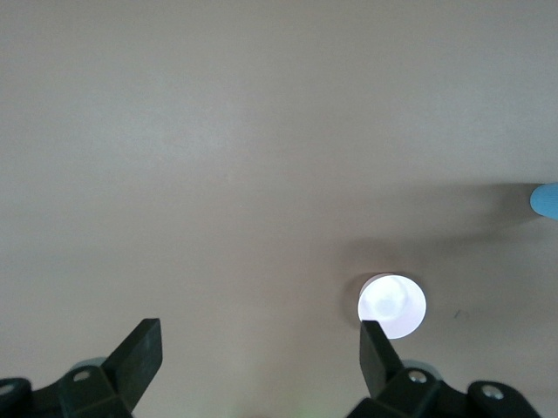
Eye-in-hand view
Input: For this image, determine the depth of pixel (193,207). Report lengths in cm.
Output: ~61.9 cm
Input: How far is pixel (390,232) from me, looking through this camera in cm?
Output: ~61.6 cm
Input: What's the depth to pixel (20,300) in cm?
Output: ~66.0 cm
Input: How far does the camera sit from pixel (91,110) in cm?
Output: ~59.4 cm
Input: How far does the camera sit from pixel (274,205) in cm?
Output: ~61.4 cm
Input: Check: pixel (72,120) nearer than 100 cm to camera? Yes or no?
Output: Yes
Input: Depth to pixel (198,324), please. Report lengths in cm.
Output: ~65.7 cm
